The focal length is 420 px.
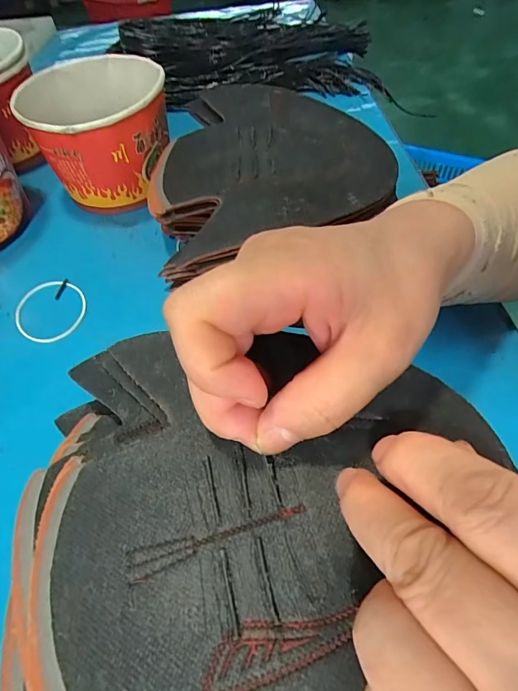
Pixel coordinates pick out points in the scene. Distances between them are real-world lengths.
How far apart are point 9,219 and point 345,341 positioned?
323 millimetres

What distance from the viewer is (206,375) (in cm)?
12.7

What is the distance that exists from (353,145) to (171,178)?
134mm

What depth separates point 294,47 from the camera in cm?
49.0

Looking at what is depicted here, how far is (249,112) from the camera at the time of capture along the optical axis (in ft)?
1.051

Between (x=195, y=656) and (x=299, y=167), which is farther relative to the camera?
(x=299, y=167)

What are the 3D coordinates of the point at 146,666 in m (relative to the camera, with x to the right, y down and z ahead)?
(-0.033, 0.093, 0.121)

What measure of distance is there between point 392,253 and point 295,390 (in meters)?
0.058

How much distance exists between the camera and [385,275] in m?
0.138

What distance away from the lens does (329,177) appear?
0.925 feet

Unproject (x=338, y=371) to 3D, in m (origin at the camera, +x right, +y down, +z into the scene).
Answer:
(0.027, 0.009, 0.138)

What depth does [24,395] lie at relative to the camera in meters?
0.261

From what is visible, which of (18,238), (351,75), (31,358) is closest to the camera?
(31,358)

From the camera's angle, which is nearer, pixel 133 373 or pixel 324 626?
pixel 324 626

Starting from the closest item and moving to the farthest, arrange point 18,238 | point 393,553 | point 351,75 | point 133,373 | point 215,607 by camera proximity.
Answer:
point 393,553, point 215,607, point 133,373, point 18,238, point 351,75

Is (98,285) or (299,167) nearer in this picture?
(299,167)

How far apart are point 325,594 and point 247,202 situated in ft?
0.719

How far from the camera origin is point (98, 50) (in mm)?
646

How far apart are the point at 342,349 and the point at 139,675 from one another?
0.375ft

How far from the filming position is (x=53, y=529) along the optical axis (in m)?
0.151

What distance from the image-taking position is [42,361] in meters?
0.274

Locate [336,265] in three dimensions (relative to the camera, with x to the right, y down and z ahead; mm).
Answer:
(25, -25, 133)

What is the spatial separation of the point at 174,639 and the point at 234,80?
50.9 cm
